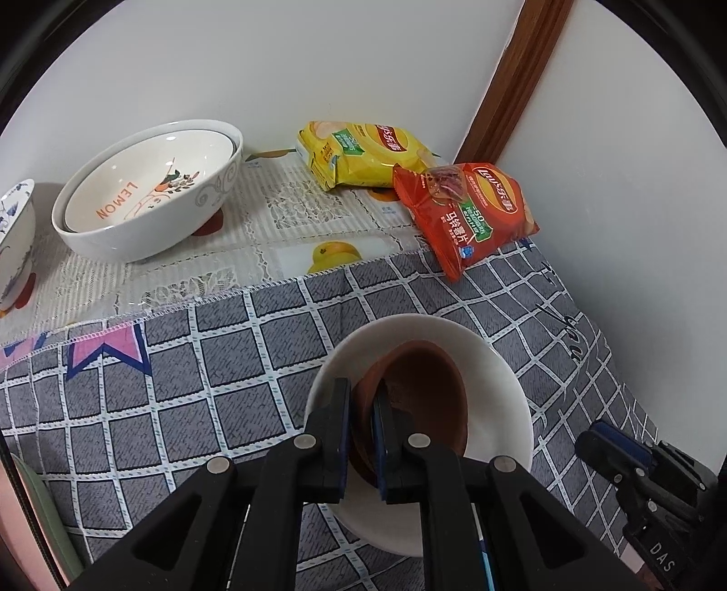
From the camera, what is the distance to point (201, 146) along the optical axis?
0.225 m

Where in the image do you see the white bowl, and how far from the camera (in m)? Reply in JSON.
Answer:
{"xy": [495, 378], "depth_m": 0.148}

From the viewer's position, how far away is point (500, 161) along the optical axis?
0.443 metres

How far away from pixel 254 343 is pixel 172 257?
0.111 meters

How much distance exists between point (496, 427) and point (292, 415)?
12.3 cm

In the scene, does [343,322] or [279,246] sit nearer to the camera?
[343,322]

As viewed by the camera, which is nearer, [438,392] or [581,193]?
[438,392]

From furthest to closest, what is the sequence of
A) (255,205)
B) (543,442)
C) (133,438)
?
(255,205) > (543,442) > (133,438)

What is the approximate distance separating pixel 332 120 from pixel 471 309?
0.317 meters

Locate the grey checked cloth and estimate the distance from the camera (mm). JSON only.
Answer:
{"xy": [182, 391], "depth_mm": 147}

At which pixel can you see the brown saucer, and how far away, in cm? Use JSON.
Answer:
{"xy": [423, 400], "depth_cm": 14.0}

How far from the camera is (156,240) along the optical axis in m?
0.160

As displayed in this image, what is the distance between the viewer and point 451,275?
0.230 meters

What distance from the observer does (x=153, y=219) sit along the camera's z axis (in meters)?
0.140

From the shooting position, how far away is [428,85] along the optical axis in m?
0.321

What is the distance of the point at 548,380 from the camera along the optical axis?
0.203 m

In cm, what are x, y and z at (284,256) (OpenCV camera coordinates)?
(-6.0, -4.8, 21.6)

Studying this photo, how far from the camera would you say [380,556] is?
117 mm

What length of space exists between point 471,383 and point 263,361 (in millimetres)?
130

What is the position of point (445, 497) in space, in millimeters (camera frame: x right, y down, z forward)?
(21, 44, 56)
